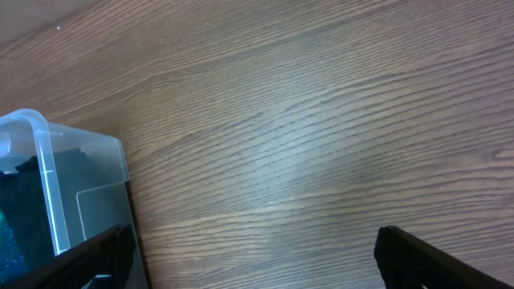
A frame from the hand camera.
From the tips of the fingers, how far forward along the approach axis is the container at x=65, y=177? Tell me briefly.
Answer: 0.167 m or so.
Is the container right of the gripper or left of it? Tell me briefly.
Answer: For the container, it's left.
